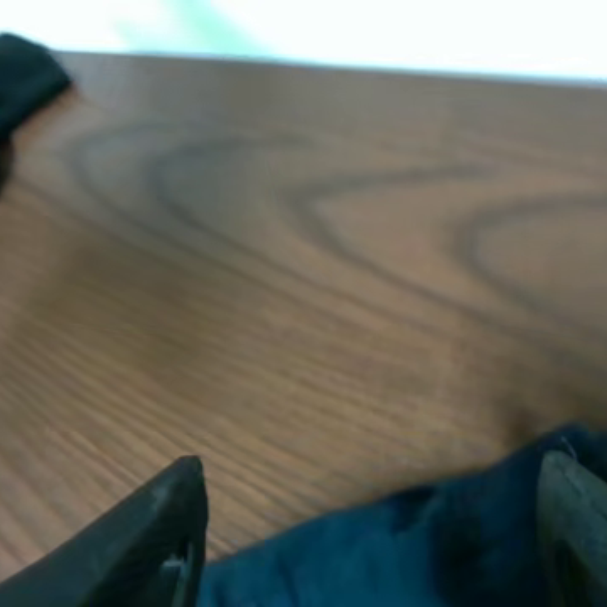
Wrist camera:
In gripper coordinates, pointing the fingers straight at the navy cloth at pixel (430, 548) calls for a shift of 0.017 metres to the right and 0.051 metres down.
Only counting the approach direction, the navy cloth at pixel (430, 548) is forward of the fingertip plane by 0.035 metres.
